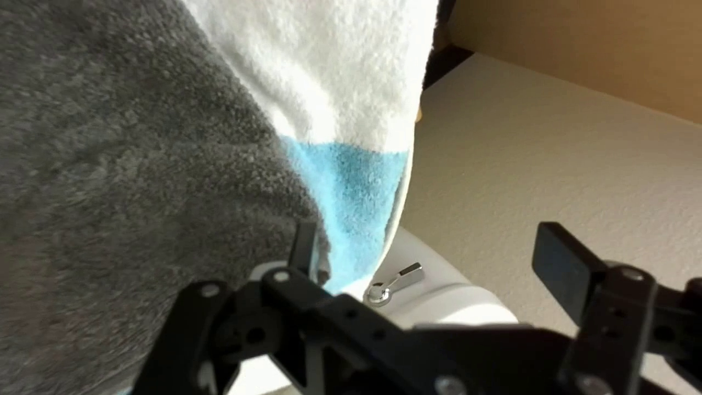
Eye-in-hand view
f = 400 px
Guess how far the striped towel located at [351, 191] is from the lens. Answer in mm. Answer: 262 mm
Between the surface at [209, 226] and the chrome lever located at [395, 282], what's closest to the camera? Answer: the surface at [209, 226]
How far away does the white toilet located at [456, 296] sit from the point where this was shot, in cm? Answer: 45.4 cm
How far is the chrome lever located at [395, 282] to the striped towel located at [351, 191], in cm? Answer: 22.4 cm
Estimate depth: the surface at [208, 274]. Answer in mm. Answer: 199 mm
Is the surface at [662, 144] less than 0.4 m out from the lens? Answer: no
